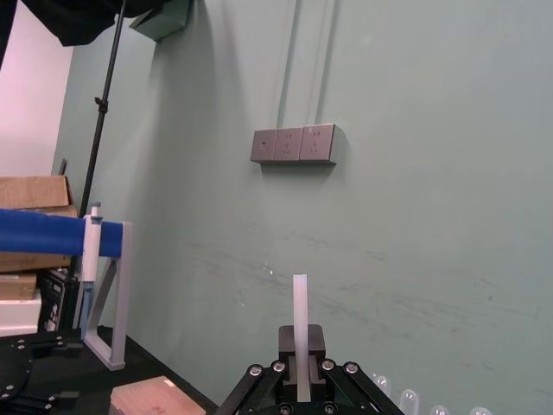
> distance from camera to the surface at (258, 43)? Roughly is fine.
41 inches
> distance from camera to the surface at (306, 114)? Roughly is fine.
35 inches
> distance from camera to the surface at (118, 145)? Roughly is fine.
64 inches
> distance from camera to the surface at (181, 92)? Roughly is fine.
51 inches
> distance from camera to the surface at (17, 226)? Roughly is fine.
22 inches
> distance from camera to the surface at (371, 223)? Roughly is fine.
29 inches
